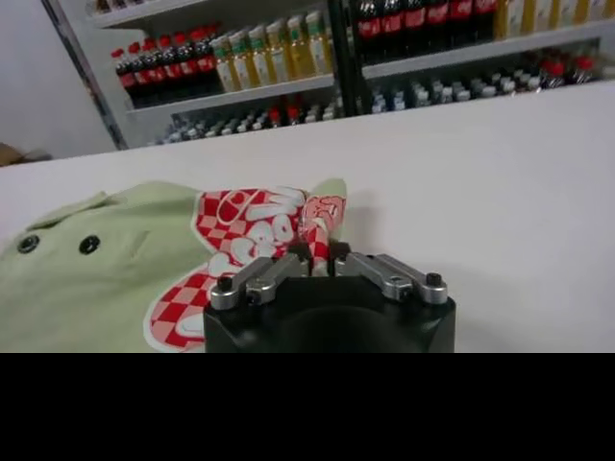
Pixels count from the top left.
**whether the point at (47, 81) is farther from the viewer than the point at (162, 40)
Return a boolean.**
true

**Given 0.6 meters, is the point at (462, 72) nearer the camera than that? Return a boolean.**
false

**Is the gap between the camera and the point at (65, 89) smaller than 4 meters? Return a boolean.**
true

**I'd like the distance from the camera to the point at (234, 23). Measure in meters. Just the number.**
1.36

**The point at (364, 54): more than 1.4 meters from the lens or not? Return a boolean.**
false

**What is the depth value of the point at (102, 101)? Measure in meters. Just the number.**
1.22

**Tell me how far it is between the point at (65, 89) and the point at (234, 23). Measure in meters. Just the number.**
1.41

